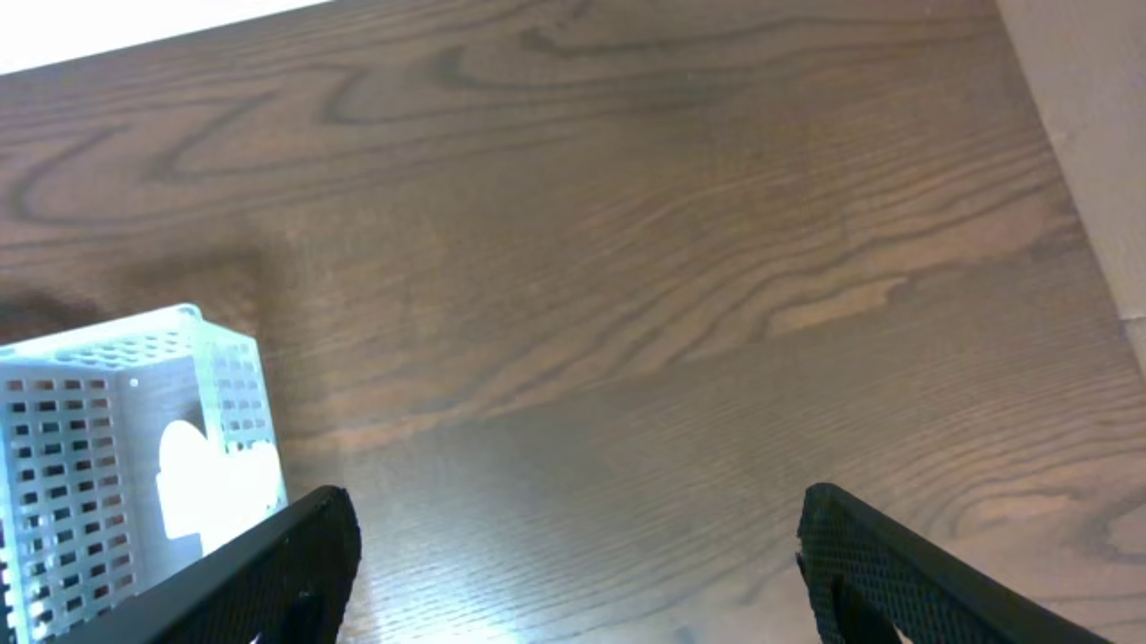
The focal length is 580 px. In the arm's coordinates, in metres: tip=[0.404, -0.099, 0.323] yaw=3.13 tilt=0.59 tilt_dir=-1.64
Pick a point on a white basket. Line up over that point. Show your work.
White basket: pixel (140, 372)
Where the gripper would land: (550, 441)
Offset right in the picture ≈ -0.297 m
Offset up in the picture ≈ 0.048 m
Picture right, in the arm's axes = (cos(yaw), sin(yaw)) = (cos(3.13), sin(3.13)) = (-1.000, 0.012)
Picture up, in the arm's axes = (-sin(yaw), cos(yaw)) = (-0.012, -1.000)
Move = offset right × picture right + offset up × picture up = -0.297 × (-1.000, 0.012) + 0.048 × (-0.012, -1.000) = (0.296, -0.052) m
Goal = tip + move = (0.404, -0.099) + (0.296, -0.052) = (0.700, -0.151) m
Distance to move = √(0.296² + (-0.052)²) = 0.301 m
Lined up to begin with (within 0.02 m)? 0.301 ≥ 0.02, so no
